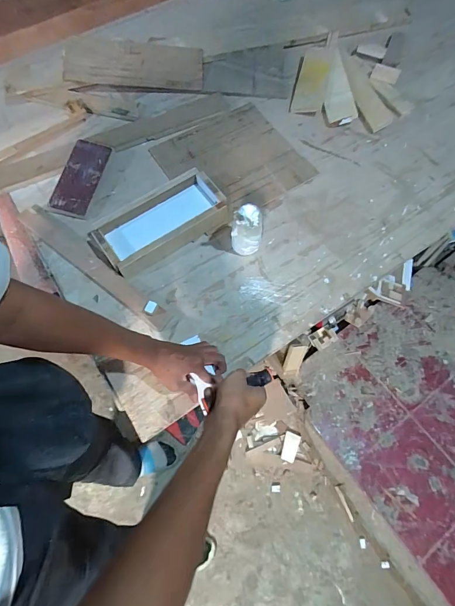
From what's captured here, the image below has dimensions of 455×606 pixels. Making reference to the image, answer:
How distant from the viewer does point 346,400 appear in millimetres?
1159

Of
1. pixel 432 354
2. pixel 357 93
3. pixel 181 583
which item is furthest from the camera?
pixel 432 354

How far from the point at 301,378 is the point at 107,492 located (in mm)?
797

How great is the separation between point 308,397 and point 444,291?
0.697m

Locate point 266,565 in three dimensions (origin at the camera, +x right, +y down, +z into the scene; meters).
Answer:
(0.125, 0.852, 1.076)

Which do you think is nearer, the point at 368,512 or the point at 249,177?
the point at 249,177

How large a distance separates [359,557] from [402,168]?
1185 millimetres

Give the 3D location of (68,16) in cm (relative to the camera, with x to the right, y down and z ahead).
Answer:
(-59.8, -107.8, 119.3)

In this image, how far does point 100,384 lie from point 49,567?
0.873 metres

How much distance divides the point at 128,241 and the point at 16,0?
1.101 m

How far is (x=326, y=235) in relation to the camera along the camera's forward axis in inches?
28.95

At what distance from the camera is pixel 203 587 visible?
1.054 meters

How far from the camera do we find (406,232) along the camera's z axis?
0.737m

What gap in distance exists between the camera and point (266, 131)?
831 mm

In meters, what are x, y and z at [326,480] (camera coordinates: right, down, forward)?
(0.341, 0.615, 1.148)

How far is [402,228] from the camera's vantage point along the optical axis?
742 millimetres

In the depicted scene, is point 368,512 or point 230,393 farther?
point 368,512

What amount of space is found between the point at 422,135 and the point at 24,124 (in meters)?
1.023

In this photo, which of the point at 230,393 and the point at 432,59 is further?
the point at 432,59

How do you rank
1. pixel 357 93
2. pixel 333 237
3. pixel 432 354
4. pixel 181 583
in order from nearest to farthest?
1. pixel 181 583
2. pixel 333 237
3. pixel 357 93
4. pixel 432 354

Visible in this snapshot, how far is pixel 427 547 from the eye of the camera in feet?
3.221

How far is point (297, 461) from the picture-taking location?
118.5 cm

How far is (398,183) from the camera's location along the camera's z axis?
0.784 metres
